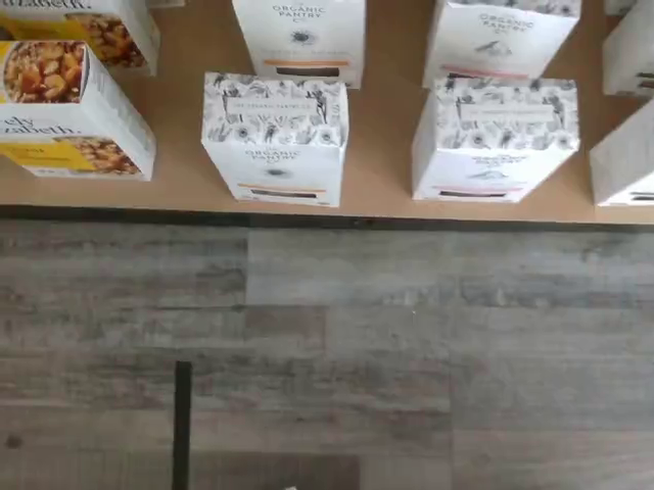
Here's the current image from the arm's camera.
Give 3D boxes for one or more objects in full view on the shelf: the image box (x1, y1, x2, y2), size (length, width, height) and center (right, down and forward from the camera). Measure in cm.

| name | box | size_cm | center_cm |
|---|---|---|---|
| white patterned box | [202, 74, 349, 207] | [12.4, 6.4, 19.0] | [-4.2, -9.1, 61.6] |
| white patterned box | [413, 78, 579, 202] | [12.5, 6.4, 18.4] | [15.2, -9.1, 61.6] |

